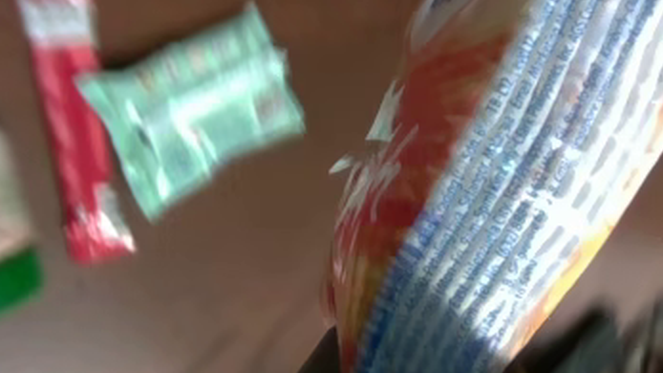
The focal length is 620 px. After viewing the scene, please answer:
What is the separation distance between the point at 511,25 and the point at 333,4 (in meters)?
0.411

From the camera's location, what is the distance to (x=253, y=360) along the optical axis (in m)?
0.446

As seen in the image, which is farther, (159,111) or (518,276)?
(159,111)

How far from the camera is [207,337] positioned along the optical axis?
1.388ft

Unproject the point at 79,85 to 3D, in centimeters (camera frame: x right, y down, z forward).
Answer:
(-13.6, -5.6, 35.1)

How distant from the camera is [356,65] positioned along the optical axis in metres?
0.482

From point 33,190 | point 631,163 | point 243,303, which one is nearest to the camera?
point 631,163

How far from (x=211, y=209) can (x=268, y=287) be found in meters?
0.073

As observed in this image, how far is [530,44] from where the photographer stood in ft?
0.224

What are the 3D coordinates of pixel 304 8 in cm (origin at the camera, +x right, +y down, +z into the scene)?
(-1.9, -12.9, 44.9)

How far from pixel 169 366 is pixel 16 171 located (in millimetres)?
150

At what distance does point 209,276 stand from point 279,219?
6.3 centimetres

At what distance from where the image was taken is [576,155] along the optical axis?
70mm

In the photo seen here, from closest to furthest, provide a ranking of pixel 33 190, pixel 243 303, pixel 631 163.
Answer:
1. pixel 631 163
2. pixel 33 190
3. pixel 243 303

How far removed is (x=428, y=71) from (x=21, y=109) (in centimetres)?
31.7

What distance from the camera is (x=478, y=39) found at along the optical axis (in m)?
0.076

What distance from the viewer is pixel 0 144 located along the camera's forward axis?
29.9 centimetres

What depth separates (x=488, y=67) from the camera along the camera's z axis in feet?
0.235

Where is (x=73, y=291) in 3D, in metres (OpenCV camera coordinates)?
(-0.144, 0.058, 0.371)

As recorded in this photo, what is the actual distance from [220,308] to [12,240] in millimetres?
161

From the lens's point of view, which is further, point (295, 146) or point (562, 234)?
point (295, 146)

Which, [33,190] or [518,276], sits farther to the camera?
[33,190]

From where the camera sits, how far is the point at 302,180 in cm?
46.0
